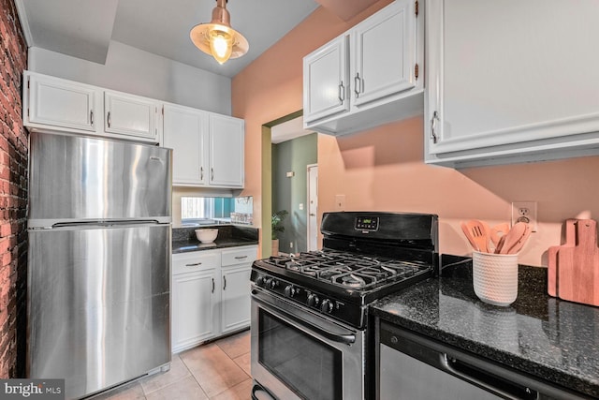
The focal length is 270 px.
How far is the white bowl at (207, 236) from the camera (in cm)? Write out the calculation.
Opposite edges: (195, 233), (218, 233)
True size across the view ≈ 22.8 cm
Size in the image = 218 − 195 = 23 px
Depth = focal length × true size / size in the image = 270 × 22.8 / 23 = 267.7 cm
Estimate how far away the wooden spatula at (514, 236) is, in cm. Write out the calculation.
Opposite edges: (524, 222), (505, 254)
True size across the view ≈ 14.3 cm
Size in the image = √((524 − 505)² + (254 − 222)²) = 37 px
Depth = focal length × true size / size in the image = 270 × 14.3 / 37 = 104.4 cm
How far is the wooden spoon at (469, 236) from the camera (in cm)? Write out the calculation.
Opposite edges: (468, 220), (474, 249)
True size across the view ≈ 12.4 cm
Size in the image = √((474 − 468)² + (249 − 220)²) = 30 px
Depth = focal length × true size / size in the image = 270 × 12.4 / 30 = 111.6 cm
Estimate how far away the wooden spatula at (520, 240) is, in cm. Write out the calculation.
Opposite edges: (525, 223), (509, 254)
True size across the view ≈ 13.4 cm
Size in the image = √((525 − 509)² + (254 − 223)²) = 35 px
Depth = focal length × true size / size in the image = 270 × 13.4 / 35 = 103.4 cm
